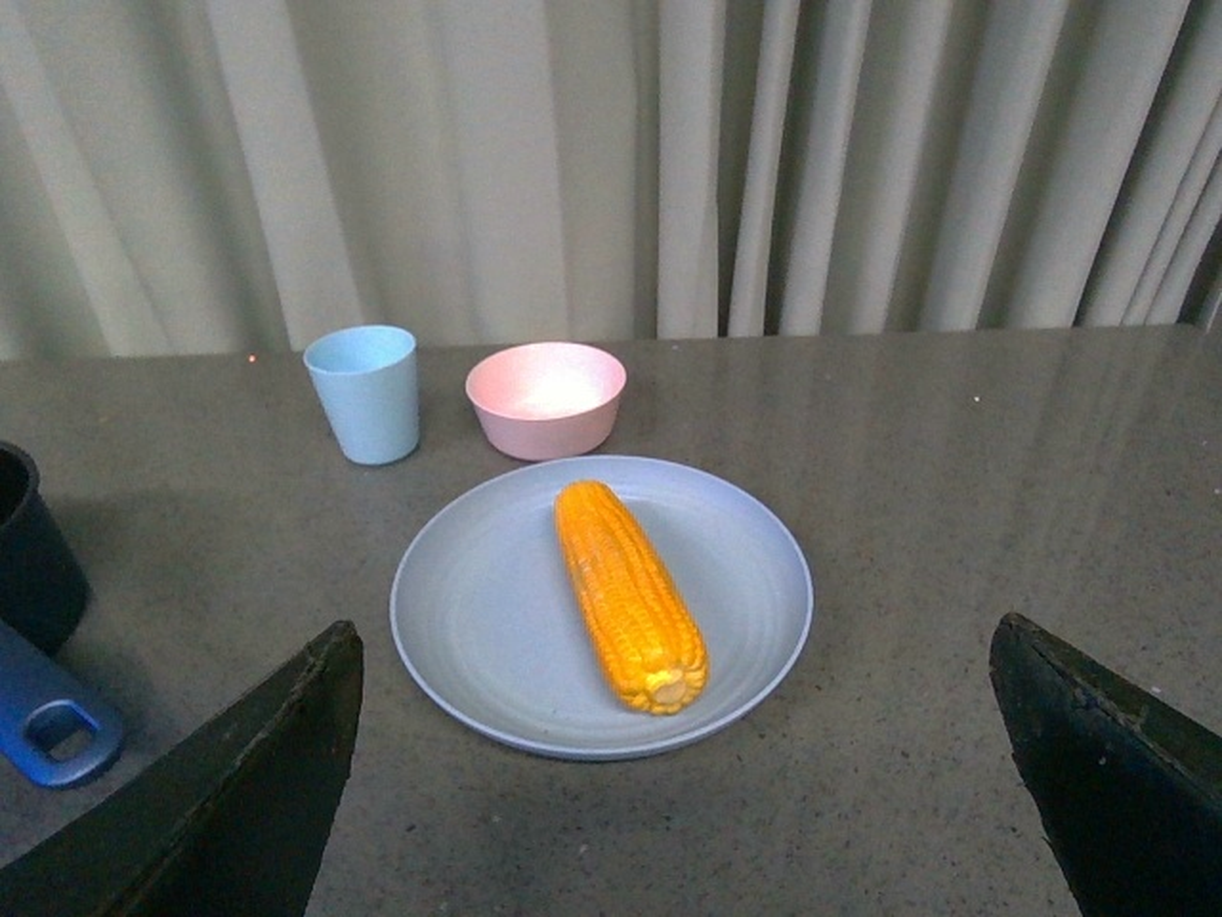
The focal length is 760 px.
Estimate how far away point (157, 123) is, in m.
0.61
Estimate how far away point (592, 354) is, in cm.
60.7
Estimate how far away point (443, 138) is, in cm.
62.7
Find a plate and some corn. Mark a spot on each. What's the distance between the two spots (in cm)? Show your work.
Plate: pixel (485, 619), depth ≈ 41.5 cm
Corn: pixel (646, 639), depth ≈ 34.7 cm
Offset across the image ≈ 8.4 cm
Depth offset = 41.5 − 34.7 = 6.8 cm
Total distance = √(offset across the image² + depth offset²) = √(8.4² + 6.8²) = 10.8 cm
